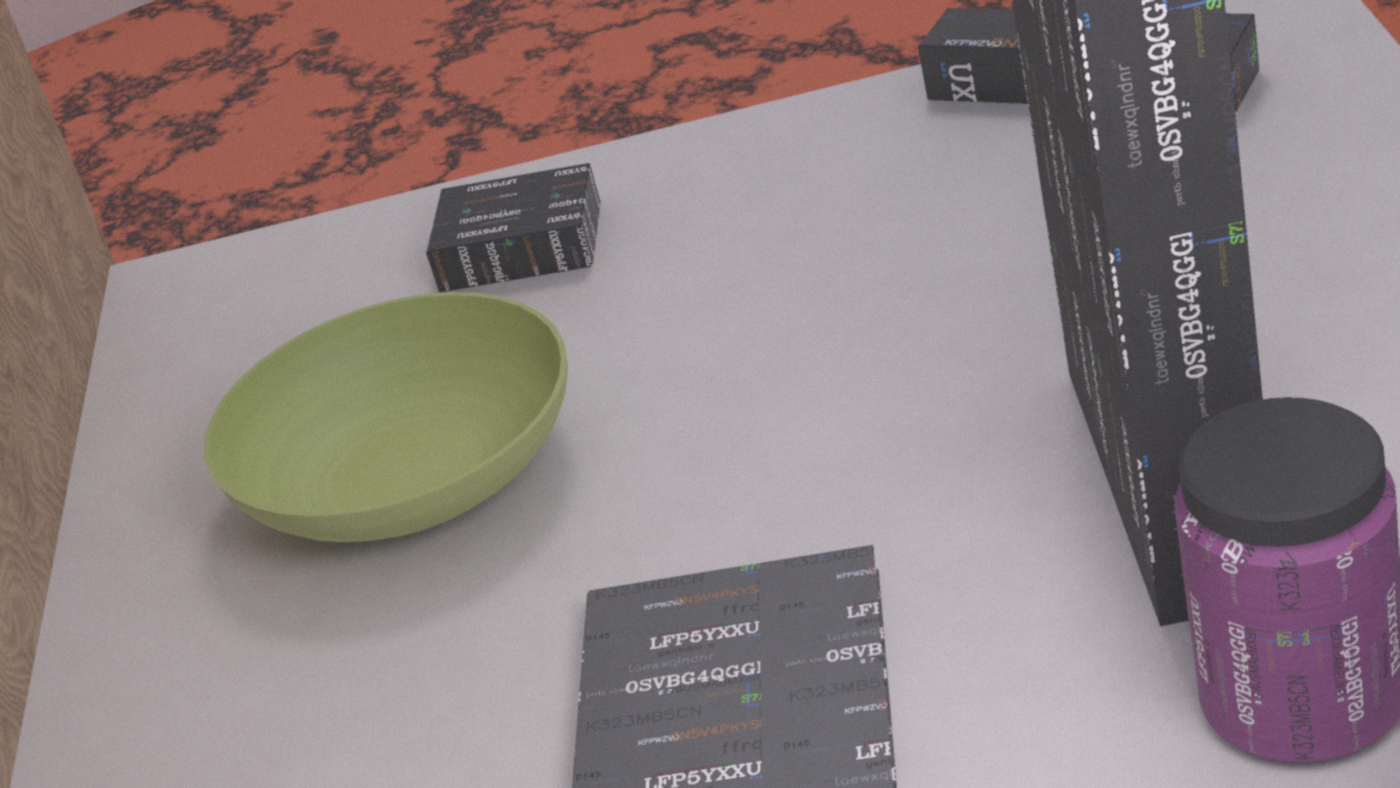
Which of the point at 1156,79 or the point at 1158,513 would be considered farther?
the point at 1158,513

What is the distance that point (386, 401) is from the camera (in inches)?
47.54

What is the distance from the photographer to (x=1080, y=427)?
3.540 ft

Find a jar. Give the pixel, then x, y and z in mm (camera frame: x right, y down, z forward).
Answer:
(1292, 578), at (208, 65, 822)

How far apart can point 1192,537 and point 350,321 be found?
1.713ft

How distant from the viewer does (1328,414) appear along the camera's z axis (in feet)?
2.794

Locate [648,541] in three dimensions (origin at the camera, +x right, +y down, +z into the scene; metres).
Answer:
(-0.024, 0.068, 1.078)

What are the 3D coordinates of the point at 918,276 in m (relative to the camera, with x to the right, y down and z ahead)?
(0.113, -0.061, 1.213)

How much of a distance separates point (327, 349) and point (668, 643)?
31.0 cm

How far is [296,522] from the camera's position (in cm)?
107.7

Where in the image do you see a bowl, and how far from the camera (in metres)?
(389,416), 1.203 metres

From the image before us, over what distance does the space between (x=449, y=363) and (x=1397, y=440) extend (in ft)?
1.555

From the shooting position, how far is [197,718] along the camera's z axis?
1.043 metres

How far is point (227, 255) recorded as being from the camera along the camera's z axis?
1.394m

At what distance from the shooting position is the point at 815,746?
922 millimetres

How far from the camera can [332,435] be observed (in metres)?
1.194

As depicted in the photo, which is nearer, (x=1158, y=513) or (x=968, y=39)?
(x=1158, y=513)

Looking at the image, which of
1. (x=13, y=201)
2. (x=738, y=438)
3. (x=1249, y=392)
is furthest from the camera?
(x=13, y=201)

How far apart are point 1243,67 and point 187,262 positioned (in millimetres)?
623
